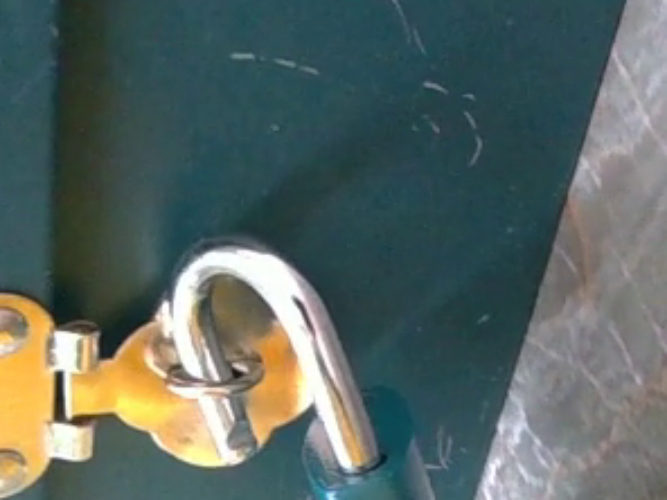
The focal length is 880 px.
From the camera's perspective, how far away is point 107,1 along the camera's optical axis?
0.08m

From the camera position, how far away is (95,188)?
83 millimetres

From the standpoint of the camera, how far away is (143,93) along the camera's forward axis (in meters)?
0.08

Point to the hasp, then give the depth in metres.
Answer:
(52, 388), 0.088 metres

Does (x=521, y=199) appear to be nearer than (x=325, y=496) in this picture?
No

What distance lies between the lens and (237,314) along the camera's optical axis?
0.09 m

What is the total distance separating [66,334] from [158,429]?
14 millimetres

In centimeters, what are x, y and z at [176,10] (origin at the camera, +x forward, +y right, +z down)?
(7.9, -1.3, -2.0)

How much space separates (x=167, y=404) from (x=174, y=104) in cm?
3.0

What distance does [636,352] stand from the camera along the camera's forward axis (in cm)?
9.6

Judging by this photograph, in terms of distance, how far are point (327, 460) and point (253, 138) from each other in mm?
32

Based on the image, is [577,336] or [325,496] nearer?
[325,496]

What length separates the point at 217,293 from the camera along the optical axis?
0.09 meters

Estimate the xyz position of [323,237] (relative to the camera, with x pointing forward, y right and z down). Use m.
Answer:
(0.095, -0.001, -0.001)

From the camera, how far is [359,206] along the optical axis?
0.10 metres

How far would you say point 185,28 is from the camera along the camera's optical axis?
80 millimetres

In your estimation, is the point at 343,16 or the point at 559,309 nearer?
the point at 343,16

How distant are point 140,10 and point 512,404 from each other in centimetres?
7.0
